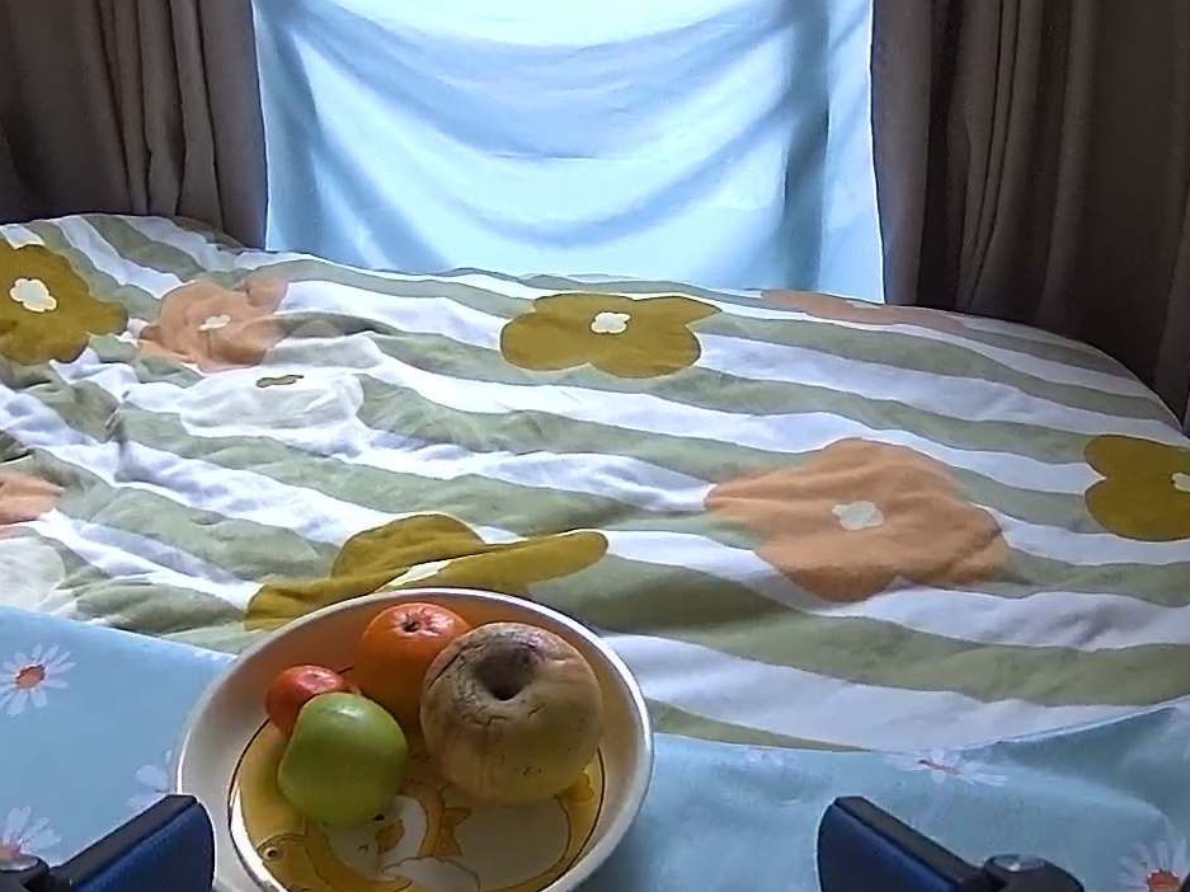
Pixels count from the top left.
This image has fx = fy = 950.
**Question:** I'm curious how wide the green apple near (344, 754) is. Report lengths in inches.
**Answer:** 1.9 in

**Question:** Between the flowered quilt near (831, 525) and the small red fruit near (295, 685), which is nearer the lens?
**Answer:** The small red fruit

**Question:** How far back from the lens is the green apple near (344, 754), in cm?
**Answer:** 36.1 cm

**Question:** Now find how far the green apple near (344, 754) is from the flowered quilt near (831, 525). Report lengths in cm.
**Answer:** 60.7 cm

